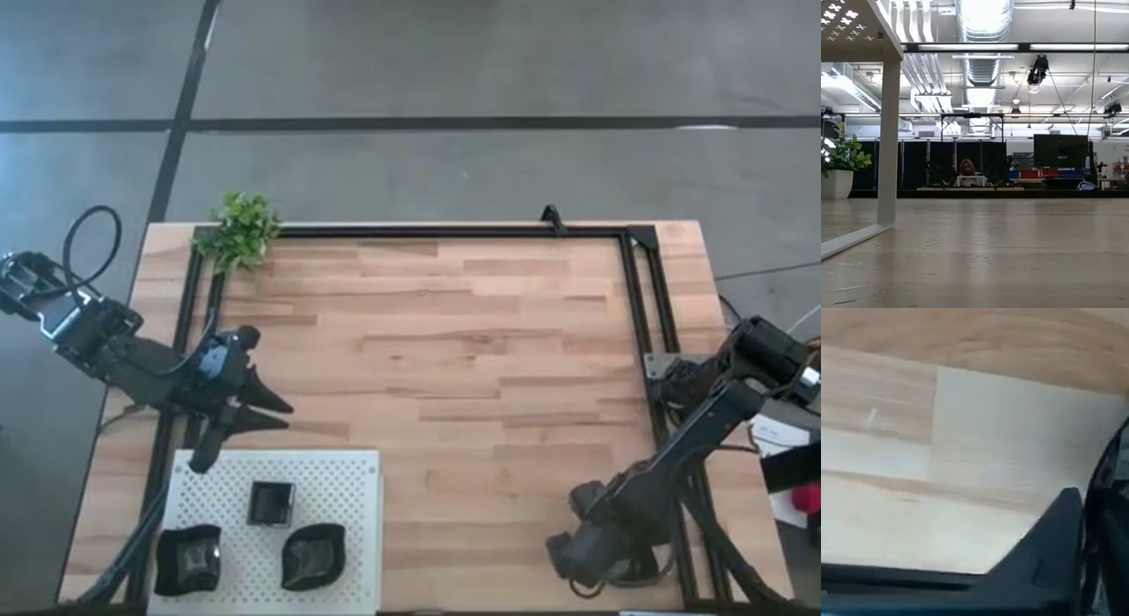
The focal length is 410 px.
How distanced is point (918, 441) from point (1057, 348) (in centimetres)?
5.2

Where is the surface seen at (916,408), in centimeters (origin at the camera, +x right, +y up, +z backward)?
(-1.6, 1.5, -12.2)

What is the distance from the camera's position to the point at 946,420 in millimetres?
124

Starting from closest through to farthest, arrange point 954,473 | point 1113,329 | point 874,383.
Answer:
point 1113,329 → point 874,383 → point 954,473

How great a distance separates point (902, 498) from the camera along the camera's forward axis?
151 millimetres

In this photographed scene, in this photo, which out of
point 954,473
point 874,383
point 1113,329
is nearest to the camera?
point 1113,329

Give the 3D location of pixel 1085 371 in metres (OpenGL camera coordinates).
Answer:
(0.030, 0.024, -0.107)

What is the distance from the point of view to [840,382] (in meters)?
0.118

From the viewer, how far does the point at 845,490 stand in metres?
0.150

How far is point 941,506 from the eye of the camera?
152 mm

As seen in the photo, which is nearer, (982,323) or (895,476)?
(982,323)

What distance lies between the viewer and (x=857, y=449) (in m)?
0.136

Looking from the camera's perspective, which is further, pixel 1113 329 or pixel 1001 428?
pixel 1001 428

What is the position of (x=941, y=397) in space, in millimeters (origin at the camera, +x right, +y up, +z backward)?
(-9, 18, -118)

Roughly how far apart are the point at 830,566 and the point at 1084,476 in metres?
0.111

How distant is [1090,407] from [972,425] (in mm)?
35

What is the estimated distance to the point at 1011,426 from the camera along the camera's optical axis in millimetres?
123

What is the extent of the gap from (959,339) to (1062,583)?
67mm

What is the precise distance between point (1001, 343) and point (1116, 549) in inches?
2.26

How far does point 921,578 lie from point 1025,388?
104 millimetres

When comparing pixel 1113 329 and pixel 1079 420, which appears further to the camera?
pixel 1079 420

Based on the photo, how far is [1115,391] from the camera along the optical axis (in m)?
0.110

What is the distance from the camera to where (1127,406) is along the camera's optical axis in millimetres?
113
